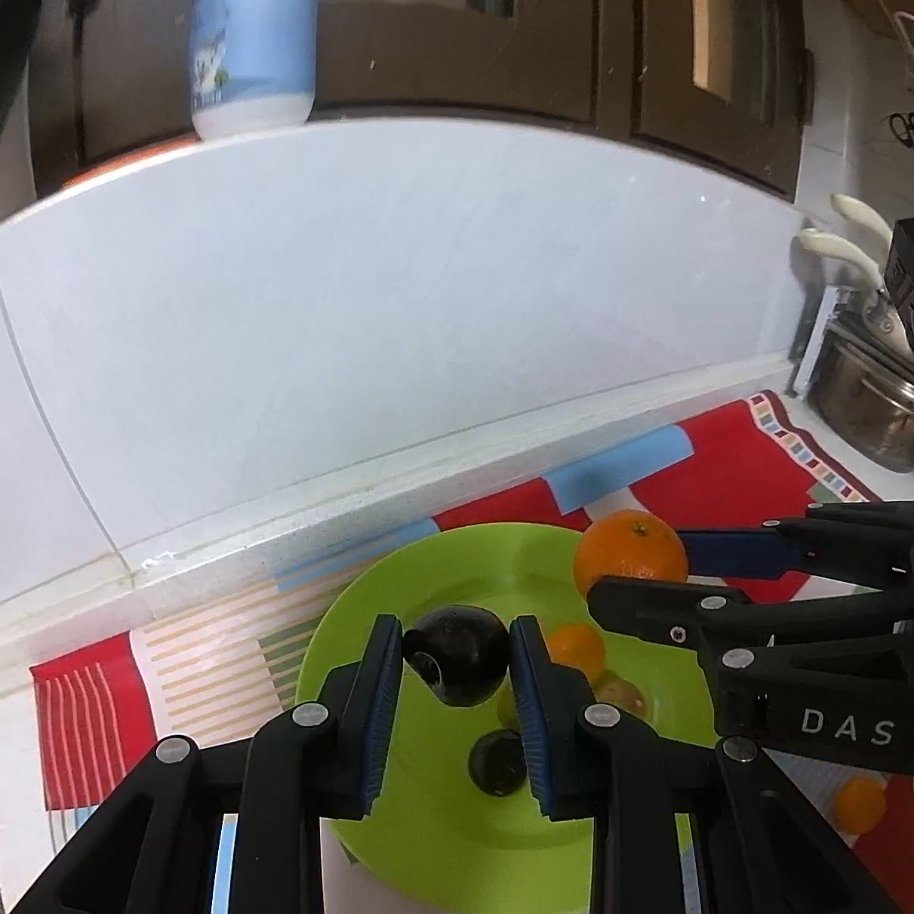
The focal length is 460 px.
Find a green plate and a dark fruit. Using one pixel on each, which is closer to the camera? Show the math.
Green plate: pixel (466, 851), depth ≈ 15.5 cm
Dark fruit: pixel (458, 647), depth ≈ 11.1 cm
Depths: 11.1 < 15.5
Closer: dark fruit
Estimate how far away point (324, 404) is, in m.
0.229
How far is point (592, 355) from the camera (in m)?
0.303
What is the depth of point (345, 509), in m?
0.263
